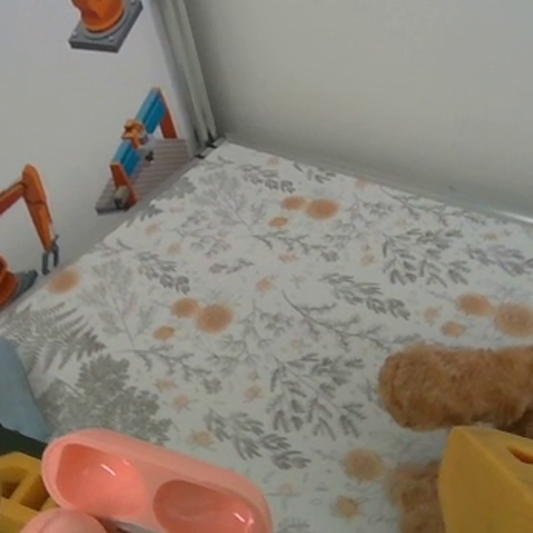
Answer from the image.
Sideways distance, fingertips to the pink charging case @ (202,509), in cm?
left: 0.4cm
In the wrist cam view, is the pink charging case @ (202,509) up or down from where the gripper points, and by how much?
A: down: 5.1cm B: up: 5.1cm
A: down: 5.1cm
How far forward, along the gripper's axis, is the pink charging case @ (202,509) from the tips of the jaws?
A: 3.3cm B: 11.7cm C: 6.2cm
A: 3.3cm
